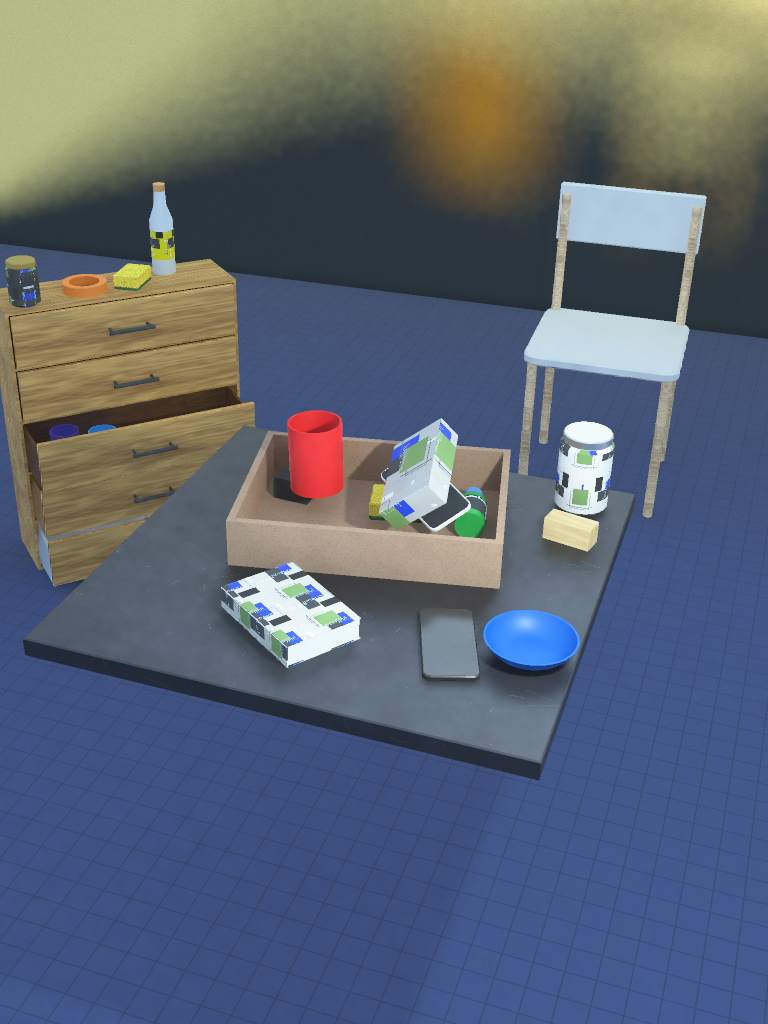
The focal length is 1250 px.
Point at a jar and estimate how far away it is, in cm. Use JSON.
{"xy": [584, 468], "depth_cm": 194.7}
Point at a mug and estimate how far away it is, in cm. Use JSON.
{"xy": [316, 454], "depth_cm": 190.1}
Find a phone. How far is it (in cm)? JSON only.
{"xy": [448, 645], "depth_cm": 166.5}
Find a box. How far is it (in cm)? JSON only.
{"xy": [419, 474], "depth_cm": 182.9}
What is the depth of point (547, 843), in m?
2.519
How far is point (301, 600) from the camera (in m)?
1.705
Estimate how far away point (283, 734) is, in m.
2.793
